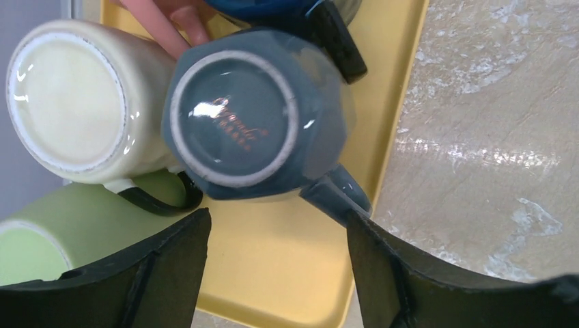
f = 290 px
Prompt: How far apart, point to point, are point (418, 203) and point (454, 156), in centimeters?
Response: 3.9

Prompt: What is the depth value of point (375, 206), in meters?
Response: 0.205

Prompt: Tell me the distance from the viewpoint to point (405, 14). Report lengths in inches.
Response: 7.1

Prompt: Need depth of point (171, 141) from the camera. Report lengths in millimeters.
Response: 111

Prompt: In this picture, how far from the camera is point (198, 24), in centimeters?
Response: 17.1

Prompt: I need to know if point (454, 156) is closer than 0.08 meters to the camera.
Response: No

